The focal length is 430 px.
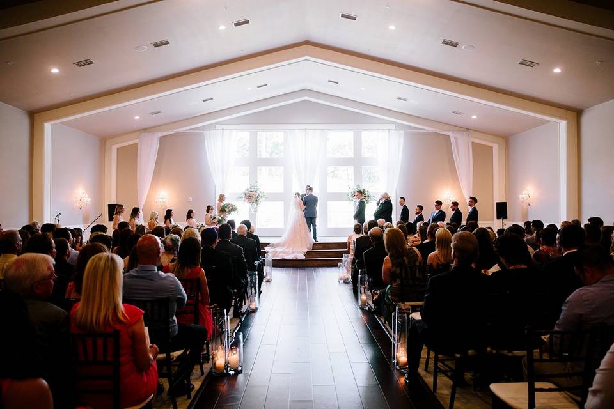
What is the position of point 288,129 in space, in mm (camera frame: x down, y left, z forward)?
(-2523, 612, 14508)

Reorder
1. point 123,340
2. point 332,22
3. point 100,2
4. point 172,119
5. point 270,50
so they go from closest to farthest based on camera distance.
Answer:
point 123,340
point 100,2
point 332,22
point 270,50
point 172,119

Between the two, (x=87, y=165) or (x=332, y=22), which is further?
(x=87, y=165)

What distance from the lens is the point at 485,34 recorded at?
7.39 meters

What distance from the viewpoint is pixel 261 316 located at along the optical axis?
5.85 m

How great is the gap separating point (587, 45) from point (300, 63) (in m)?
6.70

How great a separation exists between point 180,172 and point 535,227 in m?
10.9

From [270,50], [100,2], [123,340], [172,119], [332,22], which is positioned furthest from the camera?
[172,119]

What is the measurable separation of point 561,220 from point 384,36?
6.03m

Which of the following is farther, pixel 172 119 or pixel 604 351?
pixel 172 119

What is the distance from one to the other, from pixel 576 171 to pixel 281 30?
24.0 ft

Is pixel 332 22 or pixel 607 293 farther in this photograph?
pixel 332 22

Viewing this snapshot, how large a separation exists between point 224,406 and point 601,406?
7.85 ft

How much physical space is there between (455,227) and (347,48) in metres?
5.39

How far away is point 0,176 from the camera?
862cm

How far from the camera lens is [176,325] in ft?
10.3

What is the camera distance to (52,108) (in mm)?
9820

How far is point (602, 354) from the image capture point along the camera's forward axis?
212 cm

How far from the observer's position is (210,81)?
10461 millimetres

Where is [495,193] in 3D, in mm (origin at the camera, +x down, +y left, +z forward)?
(-360, -6074, 13891)

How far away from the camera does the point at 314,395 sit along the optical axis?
10.9 feet

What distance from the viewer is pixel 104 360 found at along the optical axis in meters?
2.07

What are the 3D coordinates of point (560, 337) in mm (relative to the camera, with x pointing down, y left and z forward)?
(670, -1280, 2182)
